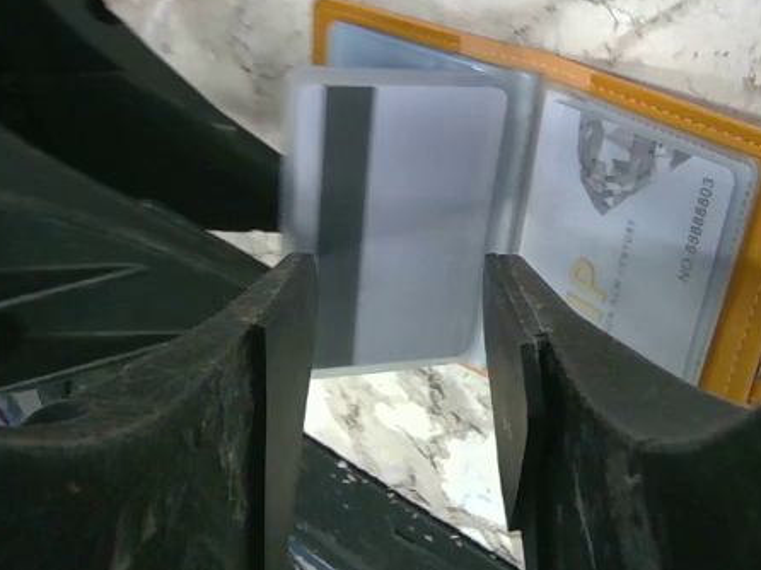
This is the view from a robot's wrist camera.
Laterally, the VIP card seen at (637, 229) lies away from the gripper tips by 2 inches right.
